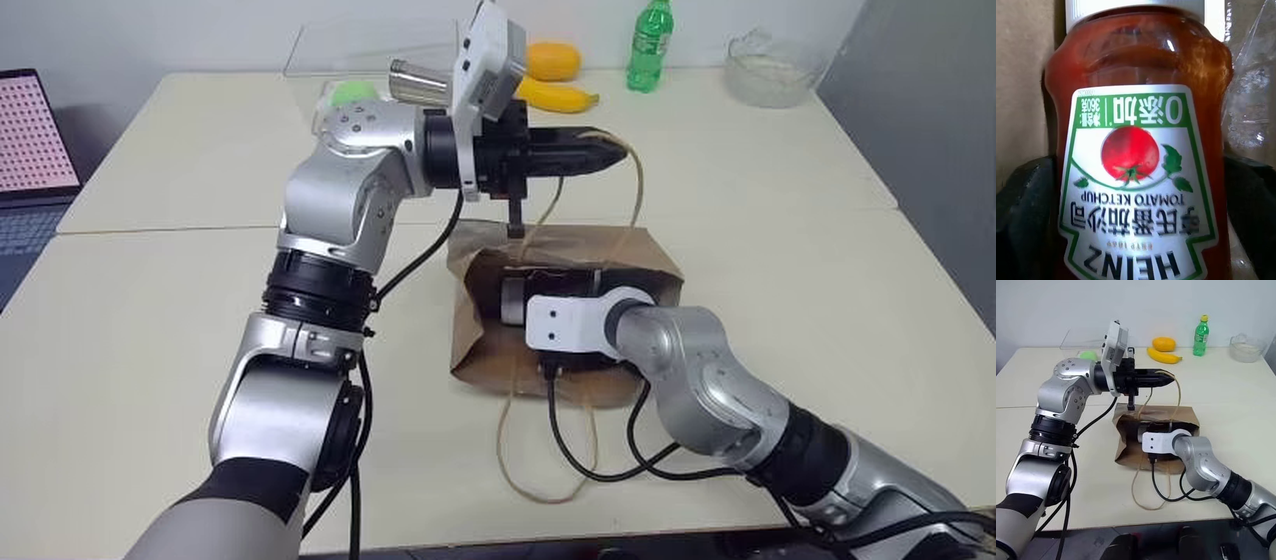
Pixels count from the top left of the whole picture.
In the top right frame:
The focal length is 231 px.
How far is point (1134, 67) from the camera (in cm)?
7.0
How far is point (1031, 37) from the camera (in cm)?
8.8
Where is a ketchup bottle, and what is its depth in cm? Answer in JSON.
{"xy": [1138, 169], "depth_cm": 6.9}
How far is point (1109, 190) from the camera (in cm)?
7.1
